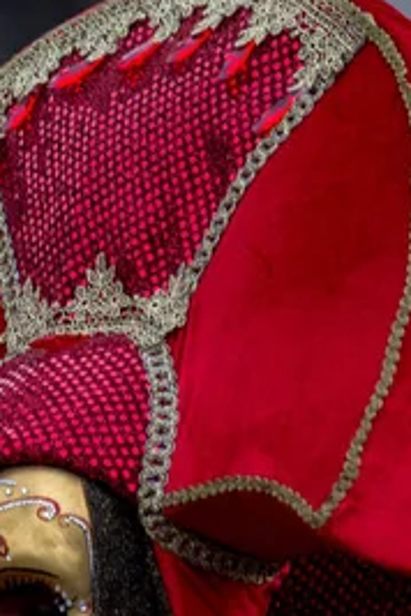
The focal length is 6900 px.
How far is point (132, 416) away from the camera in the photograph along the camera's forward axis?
7.00 metres

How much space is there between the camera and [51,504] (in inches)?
271

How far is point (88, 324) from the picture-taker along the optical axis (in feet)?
24.0

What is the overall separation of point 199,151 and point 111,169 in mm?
131

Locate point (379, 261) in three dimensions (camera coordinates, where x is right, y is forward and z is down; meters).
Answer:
(0.18, 6.95, -0.05)

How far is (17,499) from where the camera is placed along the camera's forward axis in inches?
271

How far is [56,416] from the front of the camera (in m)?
6.95

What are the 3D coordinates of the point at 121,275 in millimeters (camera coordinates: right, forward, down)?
(-89, 7315, -34)

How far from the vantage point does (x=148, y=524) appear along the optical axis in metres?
6.93

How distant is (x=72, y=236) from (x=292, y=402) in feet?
1.97

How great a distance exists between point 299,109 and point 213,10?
0.92ft

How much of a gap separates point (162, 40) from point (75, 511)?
769mm

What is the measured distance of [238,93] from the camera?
7.31 m

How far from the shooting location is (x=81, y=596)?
687 centimetres

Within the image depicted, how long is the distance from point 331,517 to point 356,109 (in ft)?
1.97

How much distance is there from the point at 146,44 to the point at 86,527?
785 mm

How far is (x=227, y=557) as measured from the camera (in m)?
7.01

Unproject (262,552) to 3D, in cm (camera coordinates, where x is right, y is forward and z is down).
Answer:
(6, 697, 25)
